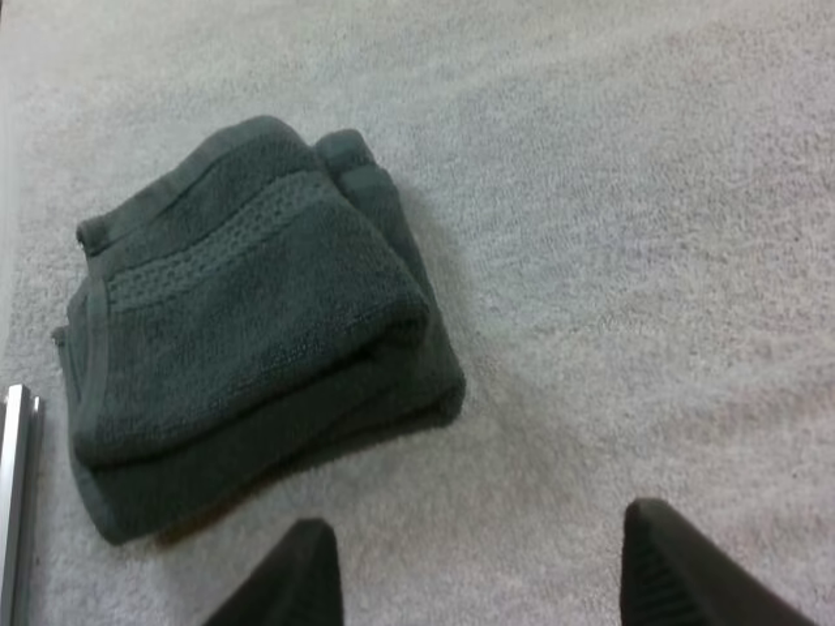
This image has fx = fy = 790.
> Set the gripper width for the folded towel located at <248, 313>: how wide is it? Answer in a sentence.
It measures about 16.1 cm.
